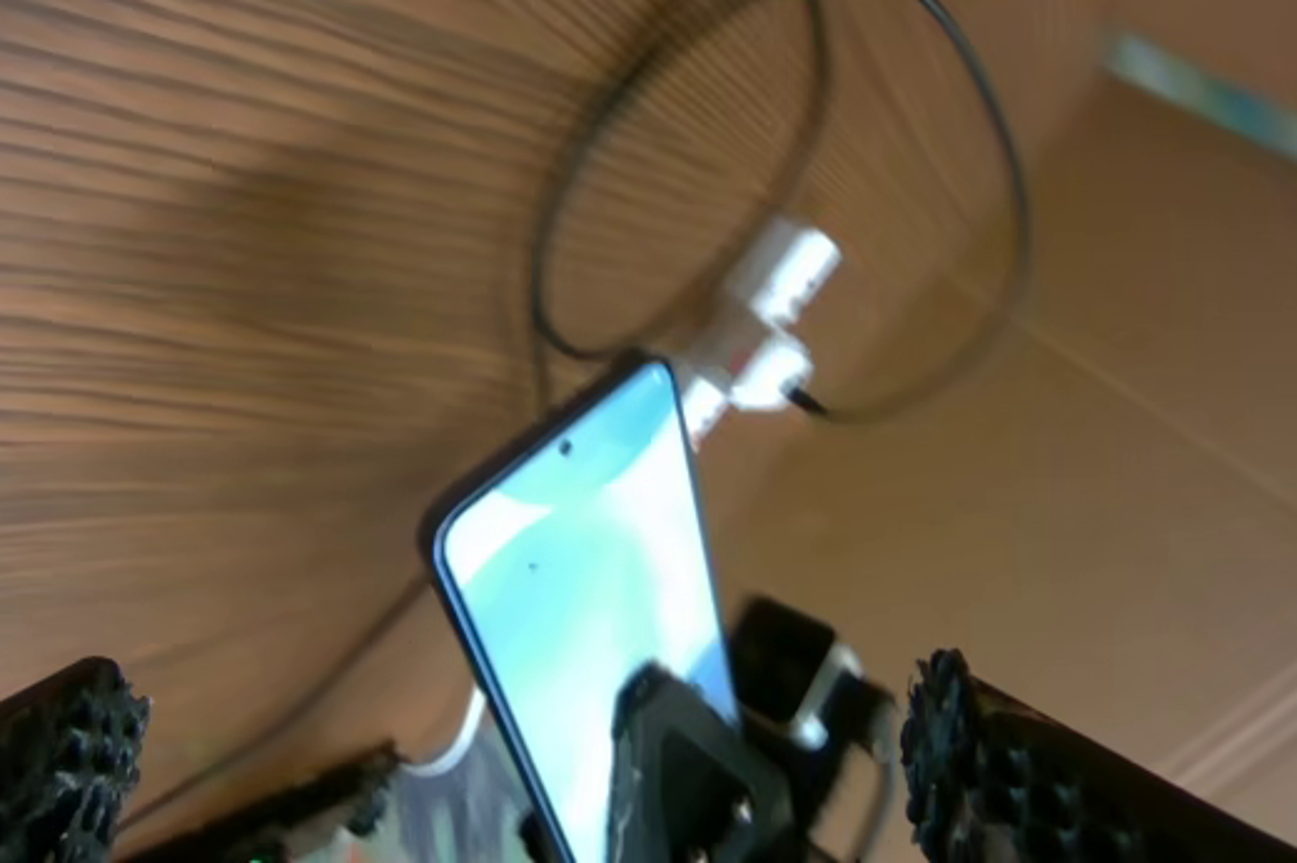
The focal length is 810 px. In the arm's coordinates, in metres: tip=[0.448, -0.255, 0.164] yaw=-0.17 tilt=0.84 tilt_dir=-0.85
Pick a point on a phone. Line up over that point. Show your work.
Phone: at (562, 539)
Going straight down, the gripper lands at: (5, 77)
Offset right in the image: about 0.041 m
Offset up in the image: about -0.063 m
Image right, in the arm's axes = (cos(yaw), sin(yaw)) = (cos(-0.17), sin(-0.17)) = (0.986, -0.169)
Image up, in the arm's axes = (-sin(yaw), cos(yaw)) = (0.169, 0.986)
Move = offset right * image right + offset up * image up = 0.041 * (0.986, -0.169) + (-0.063) * (0.169, 0.986) = (0.030, -0.069) m
New position = tip + move = (0.448, -0.255) + (0.030, -0.069) = (0.478, -0.324) m
Length of the move = sqrt(0.030^2 + (-0.069)^2) = 0.075 m
Lined up before the move (within 0.02 m)? 0.075 >= 0.02, so no
